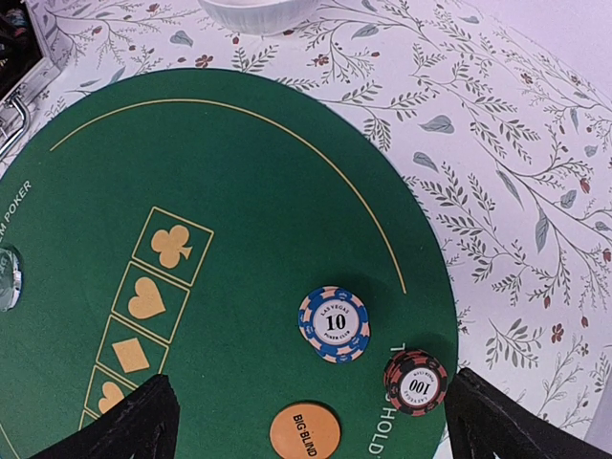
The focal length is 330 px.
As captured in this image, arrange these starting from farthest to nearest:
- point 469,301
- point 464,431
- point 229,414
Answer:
point 469,301, point 229,414, point 464,431

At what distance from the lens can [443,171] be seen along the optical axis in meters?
0.24

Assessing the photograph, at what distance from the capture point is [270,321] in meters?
0.21

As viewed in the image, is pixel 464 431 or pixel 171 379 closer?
pixel 464 431

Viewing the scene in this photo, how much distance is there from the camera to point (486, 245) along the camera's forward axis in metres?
0.23

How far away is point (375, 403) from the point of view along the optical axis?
0.660 ft

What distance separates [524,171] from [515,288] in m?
0.10

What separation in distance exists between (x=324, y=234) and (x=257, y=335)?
83 millimetres

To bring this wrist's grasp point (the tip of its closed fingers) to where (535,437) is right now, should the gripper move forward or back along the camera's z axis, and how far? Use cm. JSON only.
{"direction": "back", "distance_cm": 4.3}

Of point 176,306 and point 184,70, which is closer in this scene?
point 176,306

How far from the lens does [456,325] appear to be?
0.21 meters

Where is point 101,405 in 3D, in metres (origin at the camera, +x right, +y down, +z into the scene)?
(-0.162, 0.141, 0.195)

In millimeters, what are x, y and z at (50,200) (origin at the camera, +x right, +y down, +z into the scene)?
(-233, -25, 231)

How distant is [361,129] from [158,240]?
0.18m

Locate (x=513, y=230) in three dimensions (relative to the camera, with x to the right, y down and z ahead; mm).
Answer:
(168, 3, 231)

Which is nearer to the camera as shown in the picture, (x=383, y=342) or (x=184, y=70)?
(x=383, y=342)

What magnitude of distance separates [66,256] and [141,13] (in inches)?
10.76

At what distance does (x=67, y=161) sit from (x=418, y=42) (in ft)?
1.15

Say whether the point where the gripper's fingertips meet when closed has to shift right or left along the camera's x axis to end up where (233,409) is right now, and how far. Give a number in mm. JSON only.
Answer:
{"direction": "left", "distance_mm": 53}

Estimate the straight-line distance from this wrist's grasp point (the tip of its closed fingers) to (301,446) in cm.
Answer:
14.1

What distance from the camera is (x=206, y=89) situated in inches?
9.96

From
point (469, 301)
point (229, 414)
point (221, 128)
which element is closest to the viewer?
point (229, 414)

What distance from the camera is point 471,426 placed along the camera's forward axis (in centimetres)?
7.8

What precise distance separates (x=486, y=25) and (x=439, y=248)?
0.27 meters

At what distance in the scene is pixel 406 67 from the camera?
26.2cm

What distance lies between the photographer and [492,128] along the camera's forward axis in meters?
0.25

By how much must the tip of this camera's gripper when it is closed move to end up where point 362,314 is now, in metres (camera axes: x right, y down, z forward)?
(0.032, 0.000, 0.099)
